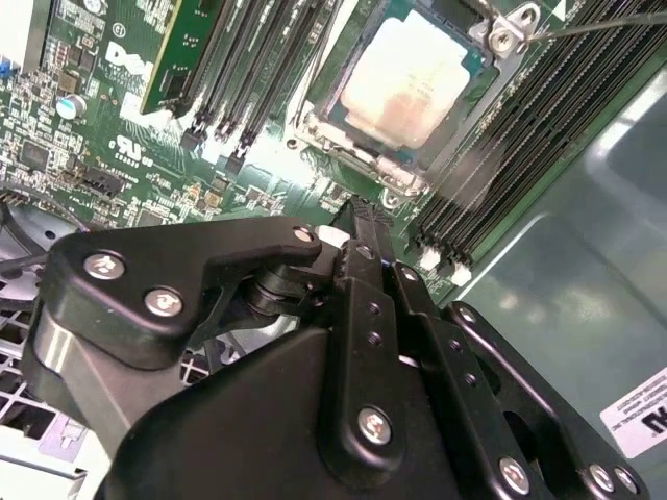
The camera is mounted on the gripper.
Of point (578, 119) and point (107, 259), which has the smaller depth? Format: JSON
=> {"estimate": "point (107, 259)"}
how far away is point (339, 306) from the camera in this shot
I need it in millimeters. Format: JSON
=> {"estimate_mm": 92}
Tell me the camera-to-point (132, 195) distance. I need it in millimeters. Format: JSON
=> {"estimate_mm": 204}
